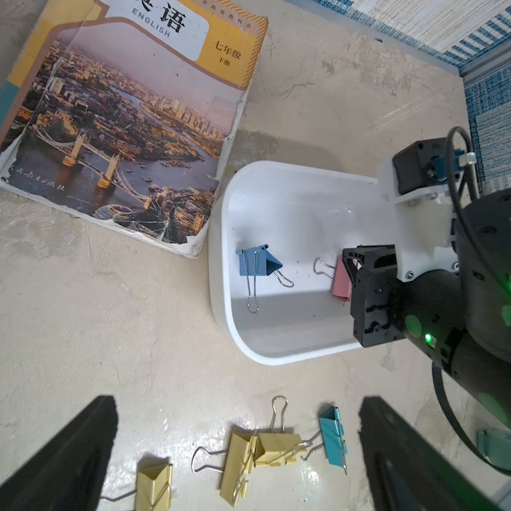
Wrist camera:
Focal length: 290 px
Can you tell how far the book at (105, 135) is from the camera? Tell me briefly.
Around 236 mm.
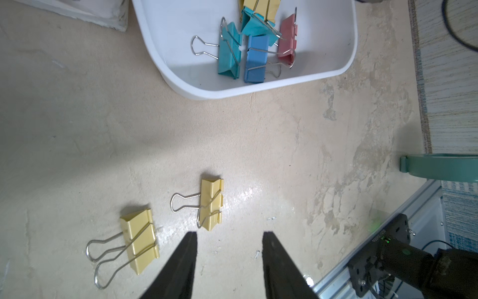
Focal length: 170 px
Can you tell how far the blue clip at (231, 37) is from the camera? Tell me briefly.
Around 192 mm.
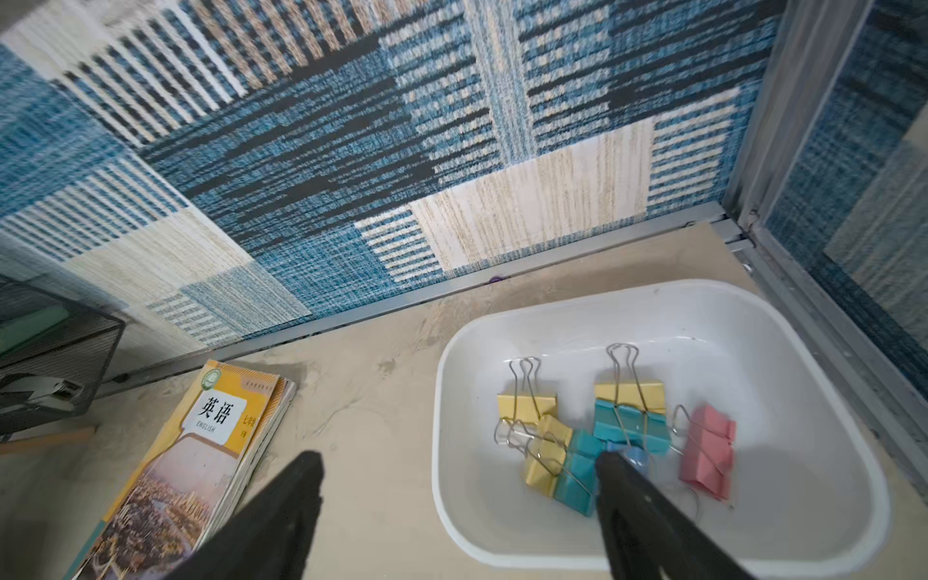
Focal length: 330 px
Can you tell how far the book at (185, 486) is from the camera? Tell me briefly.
Around 366 mm.
